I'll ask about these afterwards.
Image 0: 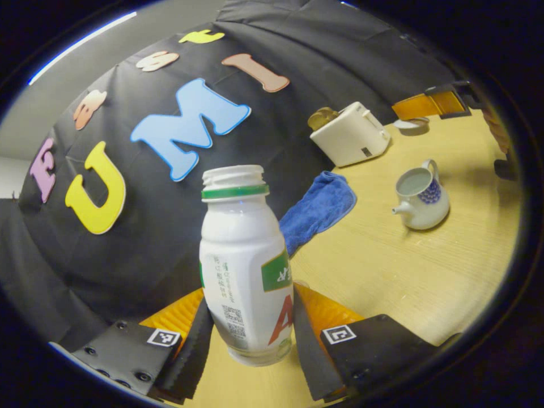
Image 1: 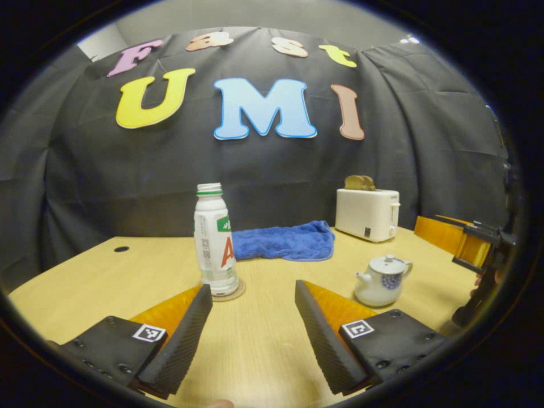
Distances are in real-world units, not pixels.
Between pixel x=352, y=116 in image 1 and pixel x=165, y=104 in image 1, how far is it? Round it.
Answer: Roughly 79 centimetres.
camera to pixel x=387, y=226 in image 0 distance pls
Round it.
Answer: Roughly 26 centimetres.
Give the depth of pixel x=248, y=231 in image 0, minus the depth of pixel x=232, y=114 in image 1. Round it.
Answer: -47 centimetres.
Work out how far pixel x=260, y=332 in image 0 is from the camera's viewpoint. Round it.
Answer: Roughly 8 centimetres.
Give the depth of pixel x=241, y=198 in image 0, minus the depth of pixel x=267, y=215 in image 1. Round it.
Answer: -55 centimetres.
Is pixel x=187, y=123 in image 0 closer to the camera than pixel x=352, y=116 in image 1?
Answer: Yes.
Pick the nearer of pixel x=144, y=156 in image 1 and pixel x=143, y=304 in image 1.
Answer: Pixel x=143, y=304 in image 1.
